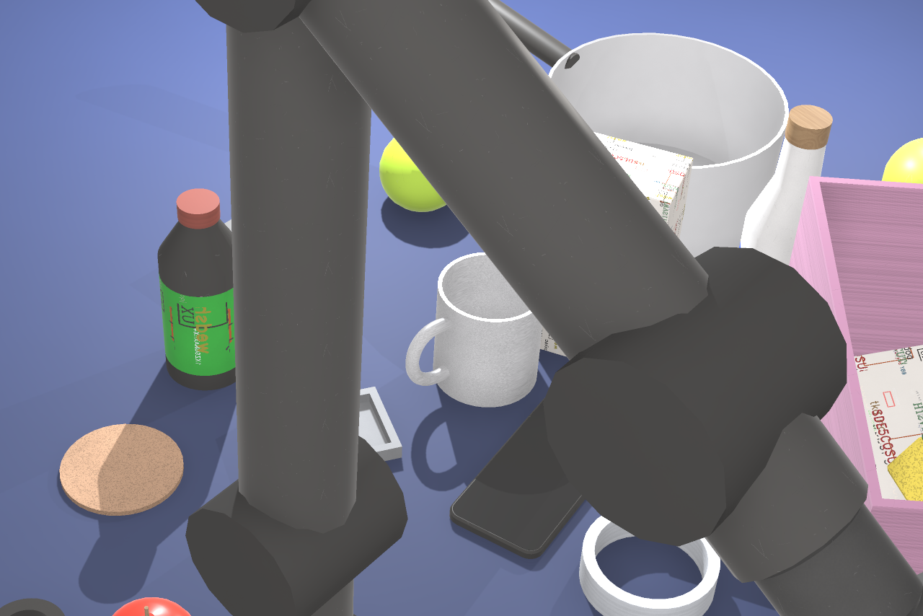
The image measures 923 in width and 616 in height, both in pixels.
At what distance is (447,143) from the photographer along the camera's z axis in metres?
0.657

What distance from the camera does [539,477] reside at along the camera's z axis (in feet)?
3.936

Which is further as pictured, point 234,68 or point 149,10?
point 149,10

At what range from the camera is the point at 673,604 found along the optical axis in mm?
1097

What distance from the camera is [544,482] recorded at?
119.6cm

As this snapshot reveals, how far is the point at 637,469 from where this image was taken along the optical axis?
2.121 ft

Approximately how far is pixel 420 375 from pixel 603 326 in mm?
596

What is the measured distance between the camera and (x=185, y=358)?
48.92 inches

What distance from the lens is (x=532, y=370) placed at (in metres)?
1.264

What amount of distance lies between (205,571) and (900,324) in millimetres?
541

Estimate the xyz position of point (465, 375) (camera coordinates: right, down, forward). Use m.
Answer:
(0.003, 0.050, 1.247)

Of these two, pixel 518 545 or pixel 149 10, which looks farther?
pixel 149 10

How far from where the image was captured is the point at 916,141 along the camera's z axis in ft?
4.714

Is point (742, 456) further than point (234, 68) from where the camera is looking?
No

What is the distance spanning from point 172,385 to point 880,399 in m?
0.513

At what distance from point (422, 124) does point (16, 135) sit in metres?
0.920

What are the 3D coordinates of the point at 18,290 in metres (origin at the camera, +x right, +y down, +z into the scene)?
(-0.350, -0.014, 1.336)

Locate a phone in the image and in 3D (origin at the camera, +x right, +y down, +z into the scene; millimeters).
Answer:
(519, 493), at (41, 130, 1186)
